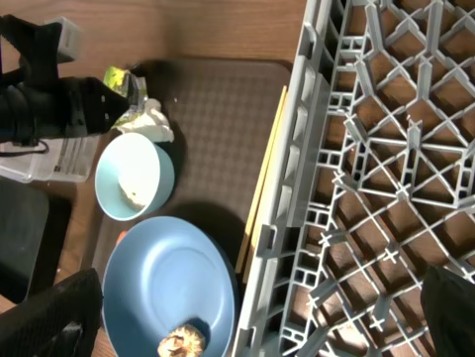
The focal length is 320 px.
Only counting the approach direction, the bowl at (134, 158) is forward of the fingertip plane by 14 inches.
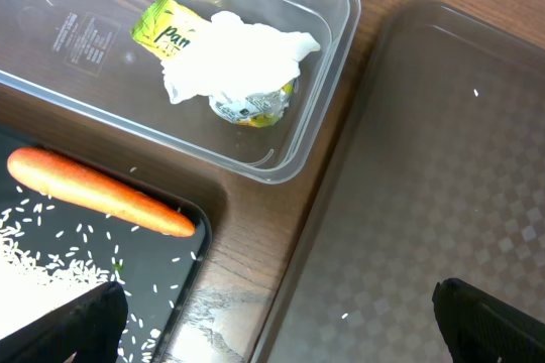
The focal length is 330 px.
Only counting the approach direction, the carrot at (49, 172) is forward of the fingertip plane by 5 inches.
